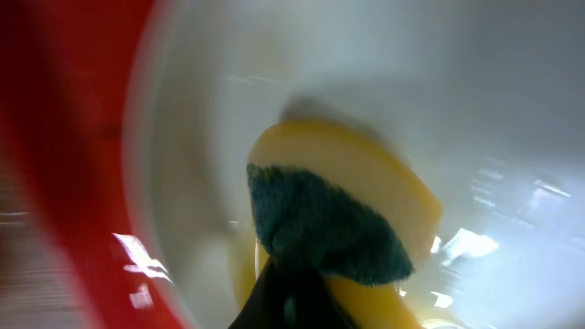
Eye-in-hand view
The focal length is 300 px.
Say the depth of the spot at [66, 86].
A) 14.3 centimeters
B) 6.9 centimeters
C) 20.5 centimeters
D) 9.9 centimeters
D) 9.9 centimeters
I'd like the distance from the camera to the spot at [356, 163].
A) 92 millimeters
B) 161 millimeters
A) 92 millimeters
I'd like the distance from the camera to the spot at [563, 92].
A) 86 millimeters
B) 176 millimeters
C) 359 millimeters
A) 86 millimeters
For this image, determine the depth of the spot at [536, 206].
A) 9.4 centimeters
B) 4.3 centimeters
A) 9.4 centimeters
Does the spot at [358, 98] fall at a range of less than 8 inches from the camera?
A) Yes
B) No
A) Yes
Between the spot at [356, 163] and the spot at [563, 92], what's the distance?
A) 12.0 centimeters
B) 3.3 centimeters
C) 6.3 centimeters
C) 6.3 centimeters
